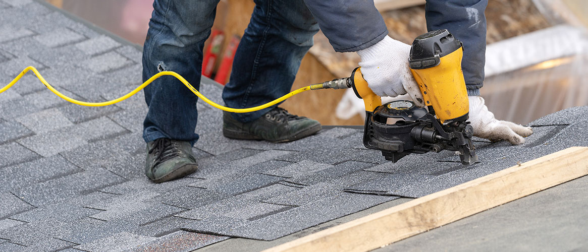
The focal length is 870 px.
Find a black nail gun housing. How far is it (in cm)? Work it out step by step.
Position in the image: (415, 132)
Edges: (366, 124), (473, 145)
Span in pixels = √((473 − 366)² + (145 − 124)²) = 109 px
True span ≈ 26.0 cm
Depth = focal length × true span ÷ span in pixels = 870 × 26.0 ÷ 109 = 207.5 cm
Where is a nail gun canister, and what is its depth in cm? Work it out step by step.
Position in the image: (440, 74)
Edges: (428, 33), (453, 121)
Span in pixels = √((453 − 428)² + (121 − 33)²) = 91 px
True span ≈ 20.7 cm
Depth = focal length × true span ÷ span in pixels = 870 × 20.7 ÷ 91 = 197.9 cm
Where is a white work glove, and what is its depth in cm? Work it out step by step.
Position in the image: (389, 70)
Edges: (371, 46), (419, 106)
Span in pixels = √((419 − 371)² + (106 − 46)²) = 77 px
True span ≈ 18.0 cm
Depth = focal length × true span ÷ span in pixels = 870 × 18.0 ÷ 77 = 203.4 cm
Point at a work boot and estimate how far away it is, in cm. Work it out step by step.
Position in the image: (270, 127)
Edges: (222, 129), (320, 126)
Span in pixels = √((320 − 222)² + (129 − 126)²) = 98 px
True span ≈ 31.0 cm
Depth = focal length × true span ÷ span in pixels = 870 × 31.0 ÷ 98 = 275.2 cm
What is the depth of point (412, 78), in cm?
202.3
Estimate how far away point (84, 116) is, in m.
2.910
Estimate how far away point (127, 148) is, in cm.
272.0
